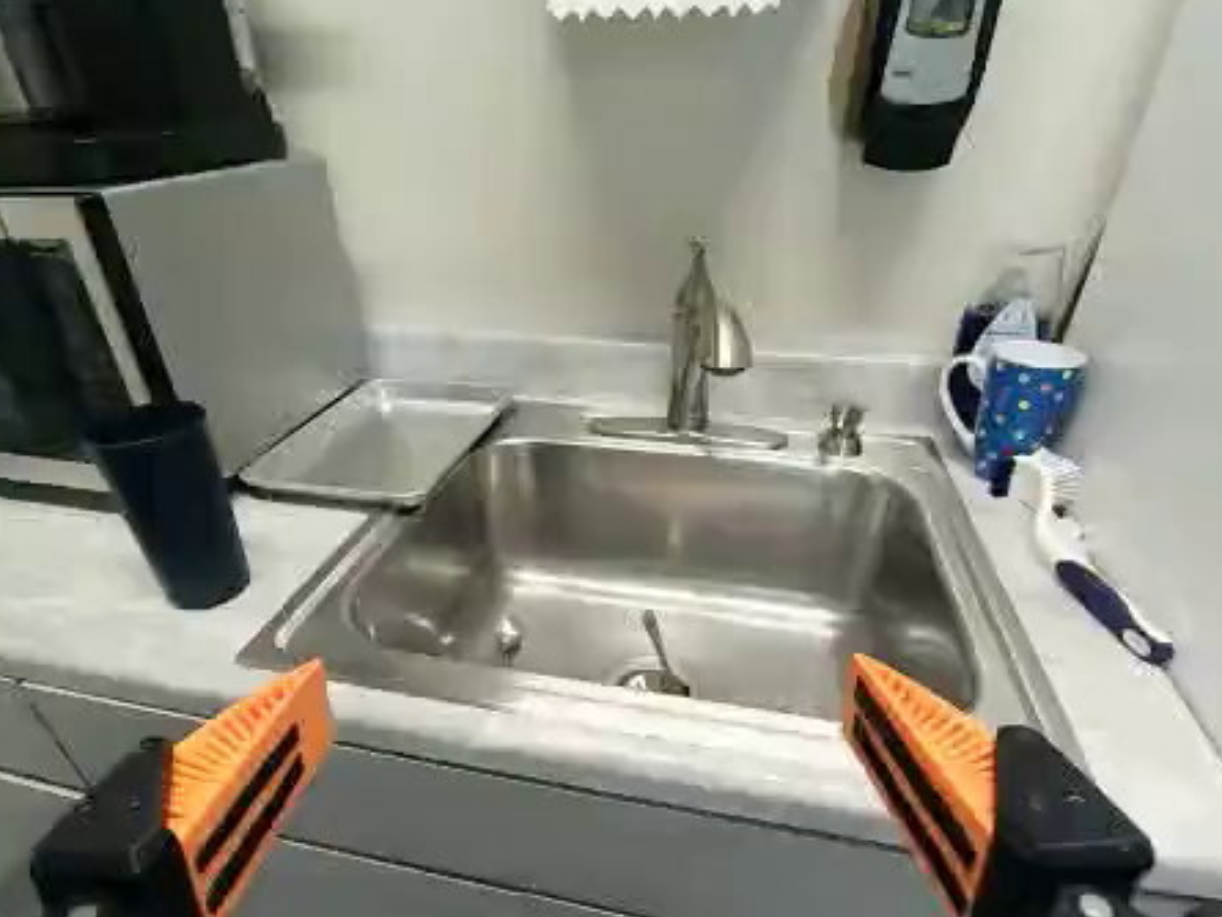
Prompt: If the robot grabbed at the view's centre and missed the tray at (x=388, y=437), which way should the next attempt move, left or right?
Response: Left.

Prompt: Which is horizontally closer to the left edge of the image, the dark cup at (x=152, y=451) or the tap at (x=712, y=347)?
Response: The dark cup.

Prompt: If a vertical crop line were drawn between the tap at (x=712, y=347) and the dark cup at (x=152, y=451), which side, right or left, should you keep to retain the dark cup at (x=152, y=451)?
Response: Left.

Prompt: If the image centre were the origin and the x-axis pointed right, would the tray at (x=388, y=437)'s x value be negative or positive?
Response: Negative.

